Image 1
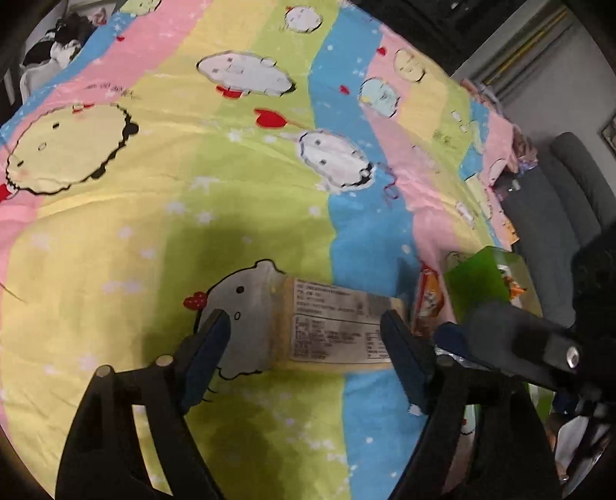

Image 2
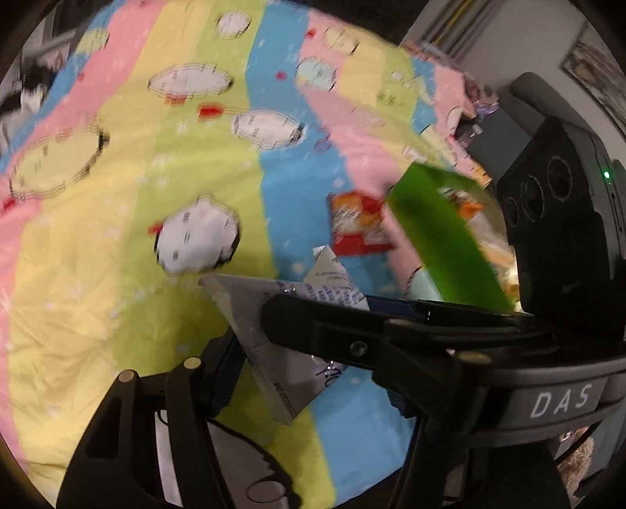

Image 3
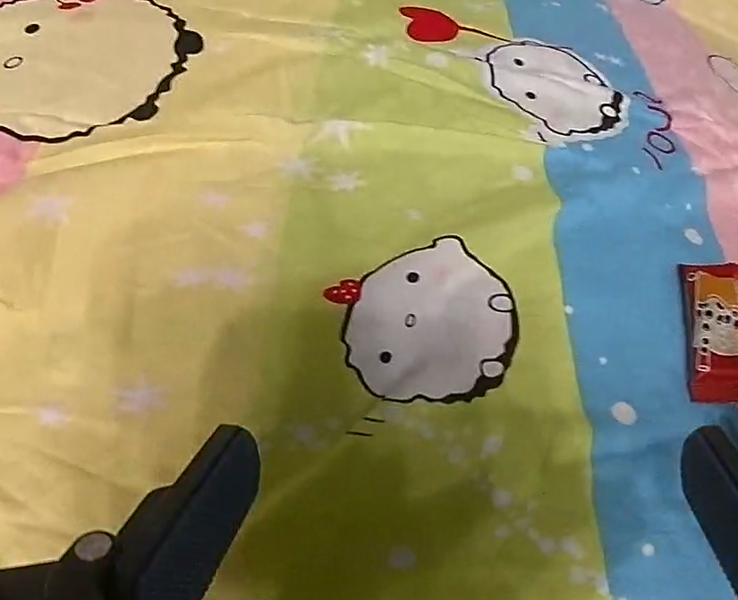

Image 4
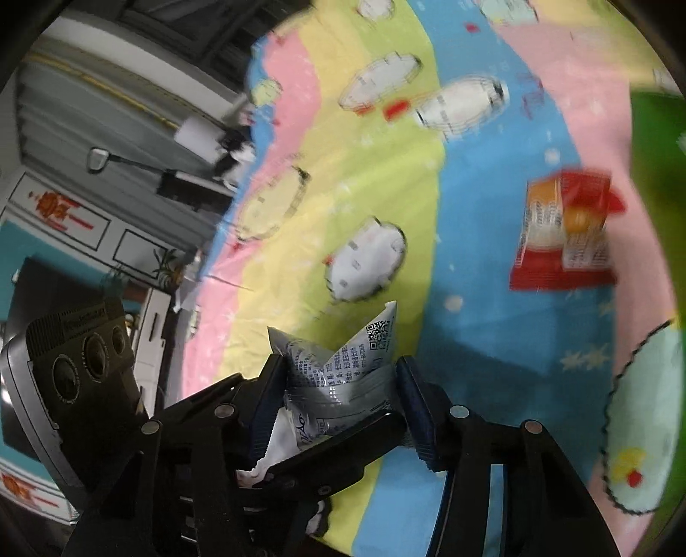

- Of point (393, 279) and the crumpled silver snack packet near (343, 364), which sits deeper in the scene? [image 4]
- It's point (393, 279).
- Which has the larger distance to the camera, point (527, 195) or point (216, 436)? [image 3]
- Point (527, 195) is the farther one.
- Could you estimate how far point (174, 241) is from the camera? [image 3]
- Roughly 19.7 centimeters from the viewpoint.
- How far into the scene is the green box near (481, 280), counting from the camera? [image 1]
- The depth is 19.6 centimeters.
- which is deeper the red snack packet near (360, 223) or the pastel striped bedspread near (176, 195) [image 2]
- It would be the red snack packet.
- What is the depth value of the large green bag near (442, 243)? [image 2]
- About 22.0 centimeters from the camera.
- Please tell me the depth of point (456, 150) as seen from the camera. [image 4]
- Point (456, 150) sits about 18.3 centimeters away.
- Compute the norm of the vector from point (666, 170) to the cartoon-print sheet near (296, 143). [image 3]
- I'd say 22.3 centimeters.
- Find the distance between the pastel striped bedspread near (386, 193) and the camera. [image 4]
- Depth: 22.0 centimeters.
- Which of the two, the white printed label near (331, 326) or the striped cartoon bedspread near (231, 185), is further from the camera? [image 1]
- The striped cartoon bedspread is farther.
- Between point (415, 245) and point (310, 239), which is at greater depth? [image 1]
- Point (415, 245) is the farther one.
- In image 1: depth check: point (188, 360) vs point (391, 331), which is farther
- Point (391, 331) is farther.
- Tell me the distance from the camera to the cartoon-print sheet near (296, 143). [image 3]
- 23.6 centimeters from the camera.
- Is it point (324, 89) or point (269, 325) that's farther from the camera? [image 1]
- The farther one is point (324, 89).
